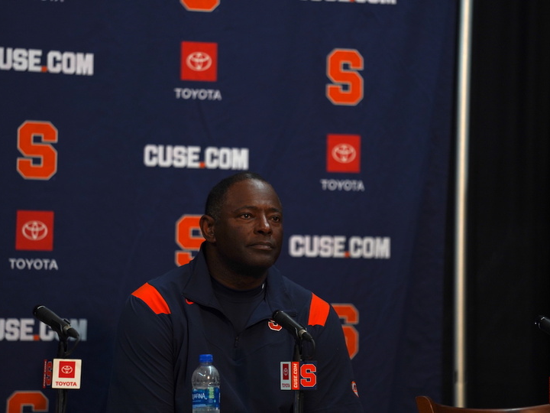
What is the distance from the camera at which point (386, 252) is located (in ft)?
24.1

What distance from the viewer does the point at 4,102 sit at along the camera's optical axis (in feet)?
22.7

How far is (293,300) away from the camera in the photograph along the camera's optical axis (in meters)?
5.93

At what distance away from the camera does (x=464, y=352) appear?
7.46 metres

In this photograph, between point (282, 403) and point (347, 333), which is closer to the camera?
point (282, 403)

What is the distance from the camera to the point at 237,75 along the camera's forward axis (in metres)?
7.26

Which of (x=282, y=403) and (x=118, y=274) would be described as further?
(x=118, y=274)

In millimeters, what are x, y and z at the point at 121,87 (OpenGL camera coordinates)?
(-715, 555, -7090)

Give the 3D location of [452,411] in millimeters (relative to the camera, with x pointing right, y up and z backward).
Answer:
(680, -785, -5808)

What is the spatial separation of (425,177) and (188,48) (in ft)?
4.33

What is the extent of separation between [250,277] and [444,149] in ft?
6.47

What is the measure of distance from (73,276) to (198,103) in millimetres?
1018

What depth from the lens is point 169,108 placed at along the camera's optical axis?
714 cm

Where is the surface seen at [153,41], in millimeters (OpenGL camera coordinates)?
(-575, 777, -7164)

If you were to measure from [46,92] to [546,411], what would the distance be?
269cm

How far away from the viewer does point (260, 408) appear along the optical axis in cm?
555

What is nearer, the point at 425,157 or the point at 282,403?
the point at 282,403

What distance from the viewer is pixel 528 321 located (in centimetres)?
760

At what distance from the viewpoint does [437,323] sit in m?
7.38

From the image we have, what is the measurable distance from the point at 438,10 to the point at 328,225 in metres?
1.25

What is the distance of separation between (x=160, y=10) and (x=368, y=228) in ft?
4.73
